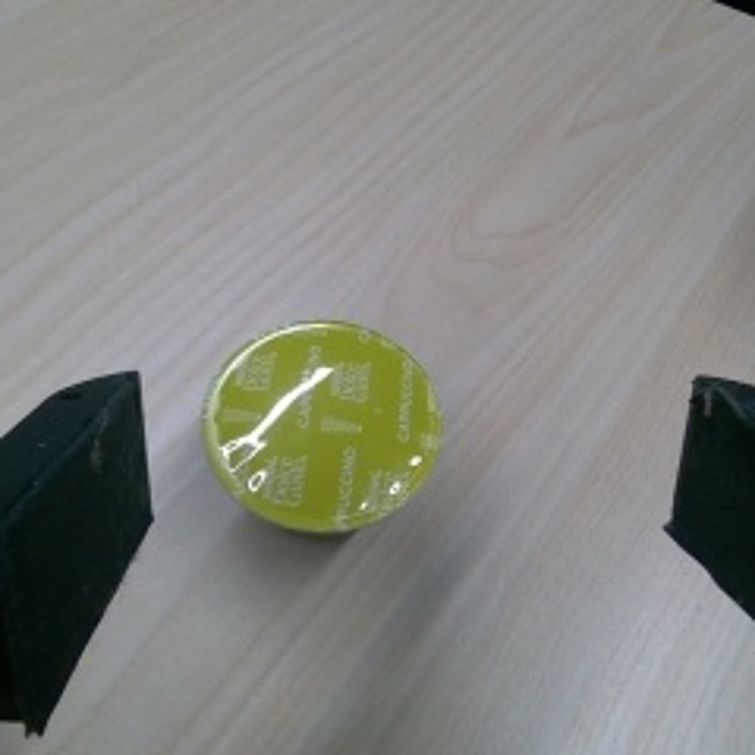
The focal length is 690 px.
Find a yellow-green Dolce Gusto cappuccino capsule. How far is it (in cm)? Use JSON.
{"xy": [322, 410], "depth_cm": 14.6}
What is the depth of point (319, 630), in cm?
16.1
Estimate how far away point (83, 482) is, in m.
0.080
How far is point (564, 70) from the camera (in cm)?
29.3
